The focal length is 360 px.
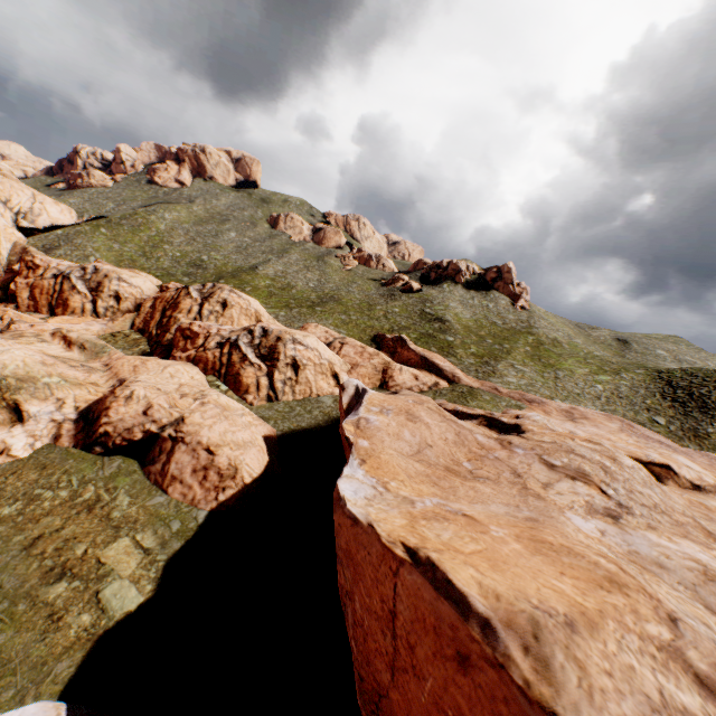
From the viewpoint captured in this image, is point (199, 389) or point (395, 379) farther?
point (395, 379)

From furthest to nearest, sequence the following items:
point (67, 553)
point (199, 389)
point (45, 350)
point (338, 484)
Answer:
point (45, 350) → point (199, 389) → point (67, 553) → point (338, 484)

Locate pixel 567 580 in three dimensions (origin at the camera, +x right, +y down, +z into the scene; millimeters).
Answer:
(5974, 6324, 10195)

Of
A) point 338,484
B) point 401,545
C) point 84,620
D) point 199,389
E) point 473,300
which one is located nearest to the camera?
point 401,545

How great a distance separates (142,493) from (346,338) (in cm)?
2935

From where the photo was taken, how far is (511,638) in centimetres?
765

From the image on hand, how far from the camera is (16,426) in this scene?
80.8 feet

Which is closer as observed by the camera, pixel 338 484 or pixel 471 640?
pixel 471 640

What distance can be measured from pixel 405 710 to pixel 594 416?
3579cm

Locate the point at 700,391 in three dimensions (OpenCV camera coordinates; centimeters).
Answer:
(4053, 390, 4231)

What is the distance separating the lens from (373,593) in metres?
10.6

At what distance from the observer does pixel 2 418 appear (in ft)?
82.0

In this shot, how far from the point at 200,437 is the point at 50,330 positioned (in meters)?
27.4

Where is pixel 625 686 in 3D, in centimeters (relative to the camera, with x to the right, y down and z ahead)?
(548, 672, 732)

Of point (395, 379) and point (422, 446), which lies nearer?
point (422, 446)

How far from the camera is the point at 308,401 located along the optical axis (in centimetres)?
3609

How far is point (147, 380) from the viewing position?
29594mm

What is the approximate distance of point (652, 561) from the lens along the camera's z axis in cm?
1378

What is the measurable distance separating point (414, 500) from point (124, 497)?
61.0 ft

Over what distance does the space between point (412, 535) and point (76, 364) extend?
35342 mm

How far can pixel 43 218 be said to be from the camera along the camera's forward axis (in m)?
71.8

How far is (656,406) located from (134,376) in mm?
54777

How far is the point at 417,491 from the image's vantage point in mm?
15398
